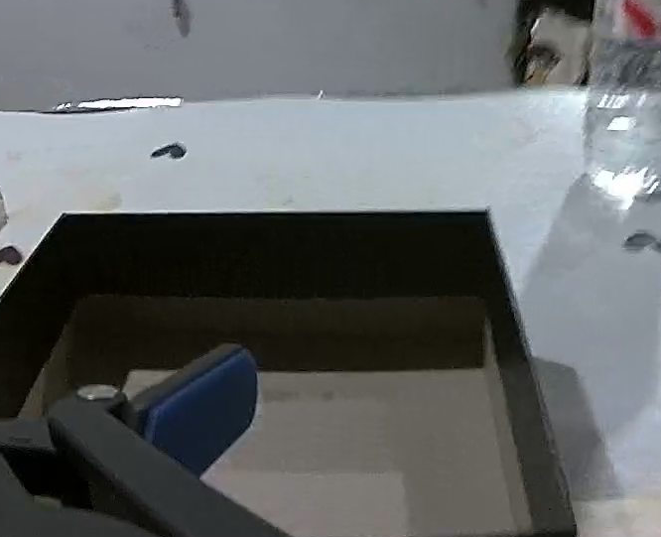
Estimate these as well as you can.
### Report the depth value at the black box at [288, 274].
13.0 in.

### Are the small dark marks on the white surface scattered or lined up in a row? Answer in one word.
Scattered

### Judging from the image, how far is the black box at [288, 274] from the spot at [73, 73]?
42.8 in.

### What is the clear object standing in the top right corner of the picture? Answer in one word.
Bottle

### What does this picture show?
A gripper with a blue pad reaches over an open, empty box with dark sides on a white surface with dark marks, with a clear plastic bottle at the upper right.

